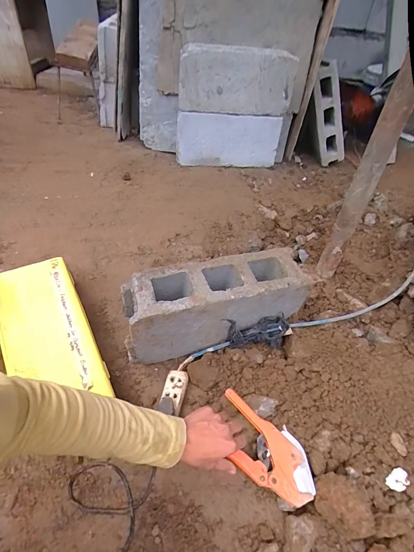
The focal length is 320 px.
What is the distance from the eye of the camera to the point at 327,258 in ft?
2.601

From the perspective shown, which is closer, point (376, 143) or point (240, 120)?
point (376, 143)

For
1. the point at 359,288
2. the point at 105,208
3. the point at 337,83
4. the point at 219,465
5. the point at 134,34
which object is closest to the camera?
the point at 219,465

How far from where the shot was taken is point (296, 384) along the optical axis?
66.9 cm

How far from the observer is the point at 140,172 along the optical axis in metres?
1.244

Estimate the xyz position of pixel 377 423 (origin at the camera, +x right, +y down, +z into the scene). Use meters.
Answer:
(0.316, 0.274, 0.587)

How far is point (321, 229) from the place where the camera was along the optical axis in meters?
1.037

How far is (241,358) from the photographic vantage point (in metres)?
0.703

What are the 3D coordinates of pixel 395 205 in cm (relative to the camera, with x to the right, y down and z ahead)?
(71.0, -26.8, 119.6)

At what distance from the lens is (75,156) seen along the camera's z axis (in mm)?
1222

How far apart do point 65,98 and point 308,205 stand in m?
1.437

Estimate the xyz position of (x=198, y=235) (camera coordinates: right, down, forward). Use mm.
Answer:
(-27, -129, 1012)

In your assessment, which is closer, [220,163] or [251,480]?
[251,480]

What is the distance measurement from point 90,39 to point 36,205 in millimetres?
920

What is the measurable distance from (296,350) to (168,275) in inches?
13.17

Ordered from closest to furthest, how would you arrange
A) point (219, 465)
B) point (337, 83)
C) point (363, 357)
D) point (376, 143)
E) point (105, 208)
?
1. point (219, 465)
2. point (376, 143)
3. point (363, 357)
4. point (105, 208)
5. point (337, 83)

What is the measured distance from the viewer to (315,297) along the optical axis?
789mm

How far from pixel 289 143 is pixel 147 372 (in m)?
1.123

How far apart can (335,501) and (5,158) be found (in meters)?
1.411

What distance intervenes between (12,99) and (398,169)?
6.012 feet

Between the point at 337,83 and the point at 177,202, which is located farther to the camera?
the point at 337,83

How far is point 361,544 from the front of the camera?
51.9cm

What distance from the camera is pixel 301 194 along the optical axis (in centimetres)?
123.2
